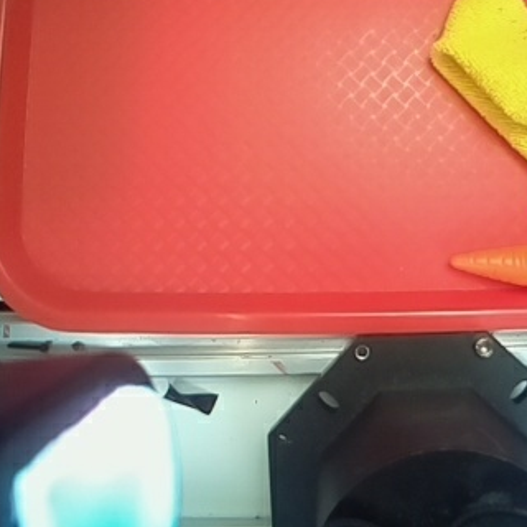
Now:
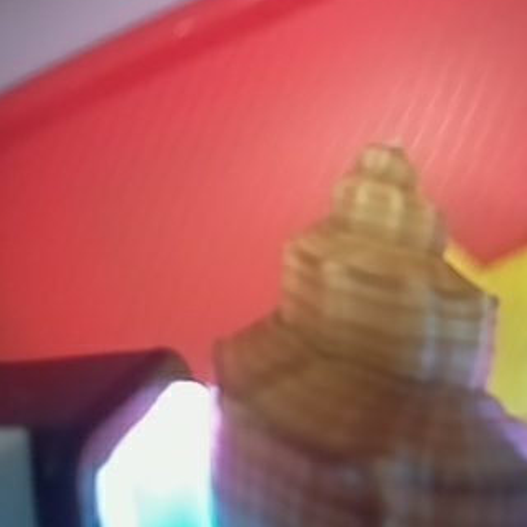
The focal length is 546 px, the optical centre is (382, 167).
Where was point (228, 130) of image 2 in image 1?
out of view
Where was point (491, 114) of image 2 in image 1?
out of view
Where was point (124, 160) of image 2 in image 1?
out of view
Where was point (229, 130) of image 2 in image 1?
out of view
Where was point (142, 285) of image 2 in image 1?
out of view
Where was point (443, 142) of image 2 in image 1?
out of view
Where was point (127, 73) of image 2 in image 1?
out of view
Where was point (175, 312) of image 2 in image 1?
out of view
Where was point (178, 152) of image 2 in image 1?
out of view
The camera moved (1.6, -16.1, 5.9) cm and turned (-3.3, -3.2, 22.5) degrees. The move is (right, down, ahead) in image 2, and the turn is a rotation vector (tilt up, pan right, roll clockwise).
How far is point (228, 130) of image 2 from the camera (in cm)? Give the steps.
Match in image 1: out of view, so can't triangulate
Depth ≈ 24.2 cm
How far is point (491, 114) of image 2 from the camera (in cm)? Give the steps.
Match in image 1: out of view, so can't triangulate
Depth ≈ 23.9 cm
